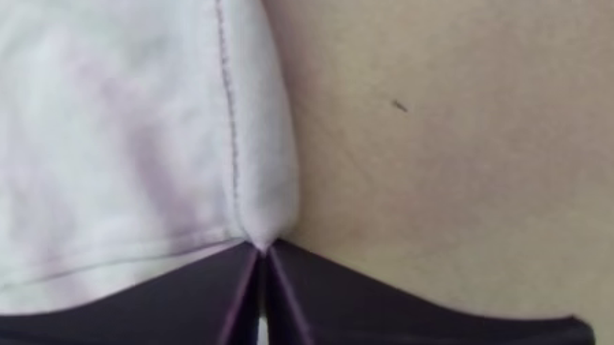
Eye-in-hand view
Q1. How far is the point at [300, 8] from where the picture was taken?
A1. 4.1 in

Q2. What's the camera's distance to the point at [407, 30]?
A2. 4.1 in

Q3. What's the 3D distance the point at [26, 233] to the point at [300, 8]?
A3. 4.0 in

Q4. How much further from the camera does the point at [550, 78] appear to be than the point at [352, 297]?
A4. 1.5 in

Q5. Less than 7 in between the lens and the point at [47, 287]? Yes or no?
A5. Yes

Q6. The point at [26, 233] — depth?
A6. 4.8 in

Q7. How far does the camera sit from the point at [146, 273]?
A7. 4.7 in

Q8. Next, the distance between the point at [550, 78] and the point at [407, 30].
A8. 1.5 in

